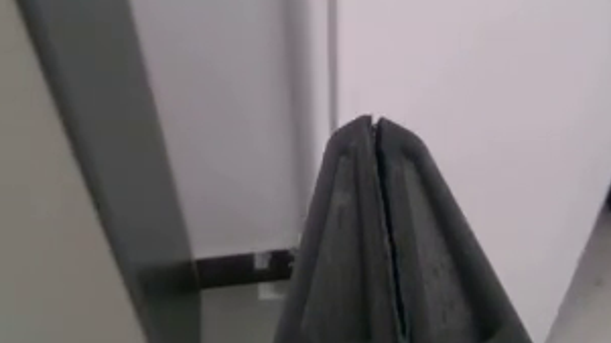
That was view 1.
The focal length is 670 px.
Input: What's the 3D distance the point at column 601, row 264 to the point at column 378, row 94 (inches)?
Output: I get 24.3 inches.
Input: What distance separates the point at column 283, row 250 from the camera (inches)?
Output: Around 43.7 inches.
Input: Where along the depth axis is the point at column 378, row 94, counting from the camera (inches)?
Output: Depth: 19.6 inches.
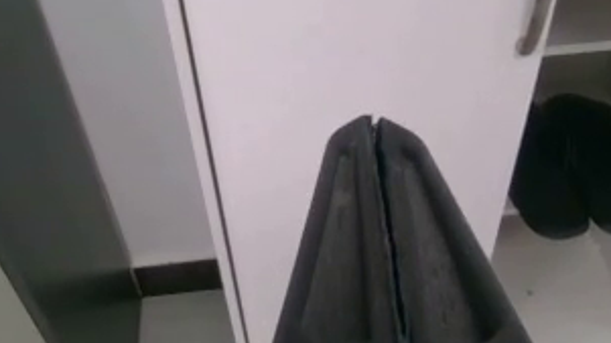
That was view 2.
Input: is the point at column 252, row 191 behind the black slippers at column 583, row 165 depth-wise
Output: no
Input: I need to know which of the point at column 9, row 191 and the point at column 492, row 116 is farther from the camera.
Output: The point at column 9, row 191 is more distant.
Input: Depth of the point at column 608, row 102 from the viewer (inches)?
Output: About 33.5 inches.
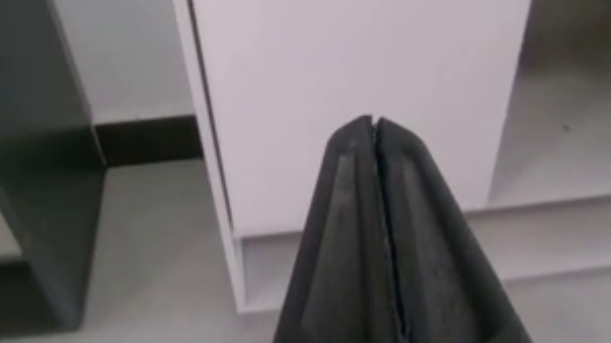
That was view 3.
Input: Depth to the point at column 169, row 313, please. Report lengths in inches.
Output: 31.3 inches from the camera.
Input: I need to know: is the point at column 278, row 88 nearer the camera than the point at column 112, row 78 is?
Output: yes
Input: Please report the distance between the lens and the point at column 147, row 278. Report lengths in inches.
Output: It's about 32.7 inches away.
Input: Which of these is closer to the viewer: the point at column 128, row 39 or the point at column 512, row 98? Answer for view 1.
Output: It looks like the point at column 512, row 98 is nearer.
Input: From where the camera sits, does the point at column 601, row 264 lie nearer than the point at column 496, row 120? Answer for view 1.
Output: no
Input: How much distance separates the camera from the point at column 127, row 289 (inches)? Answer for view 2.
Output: The camera is 40.4 inches from the point at column 127, row 289.
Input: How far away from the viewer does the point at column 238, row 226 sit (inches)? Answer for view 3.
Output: The point at column 238, row 226 sits about 26.1 inches away.
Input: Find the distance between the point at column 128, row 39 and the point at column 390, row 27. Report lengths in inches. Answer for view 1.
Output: Straight line: 13.9 inches.
